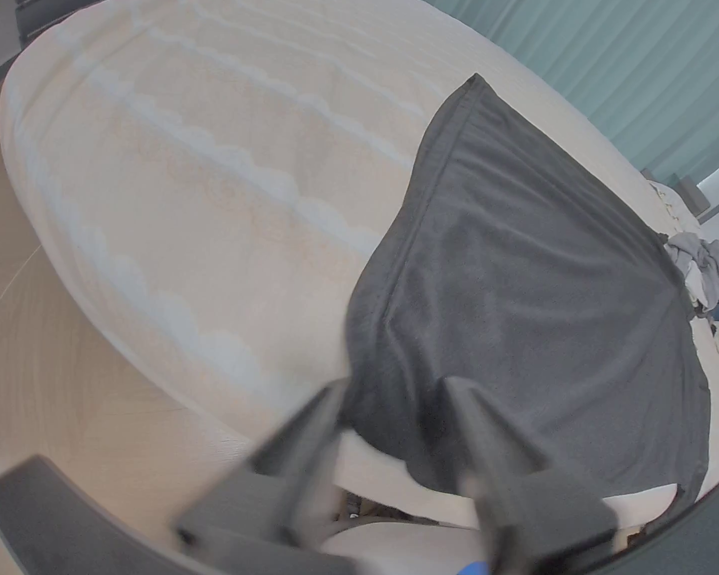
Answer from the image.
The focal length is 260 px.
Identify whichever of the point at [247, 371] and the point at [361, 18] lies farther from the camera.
The point at [361, 18]
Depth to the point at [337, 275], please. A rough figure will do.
0.11 m
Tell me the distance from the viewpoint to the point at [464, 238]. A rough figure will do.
0.15 m
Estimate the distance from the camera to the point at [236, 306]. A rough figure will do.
0.10 m
